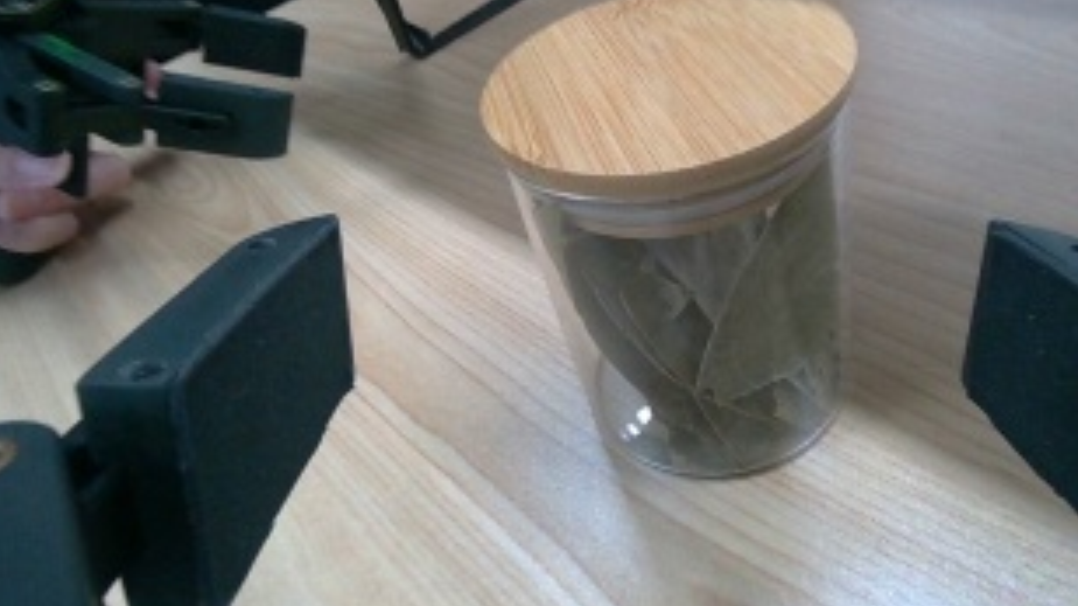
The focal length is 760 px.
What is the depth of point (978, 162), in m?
0.23
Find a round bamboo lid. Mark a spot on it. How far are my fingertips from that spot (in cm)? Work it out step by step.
Where the fingertips would meet: at (649, 256), depth ≈ 11.2 cm
Round bamboo lid: at (670, 92), depth ≈ 12.8 cm
Forward = object depth − fingertip depth = 12.8 − 11.2 = 1.6 cm
Right of the fingertips ≈ 0.5 cm
Down from the fingertips ≈ -2.7 cm
Total distance = √(forward² + right² + down²) = √(1.6² + 0.5² + (-2.7)²) = 3.2 cm
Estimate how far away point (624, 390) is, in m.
0.15
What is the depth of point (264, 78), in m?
0.40
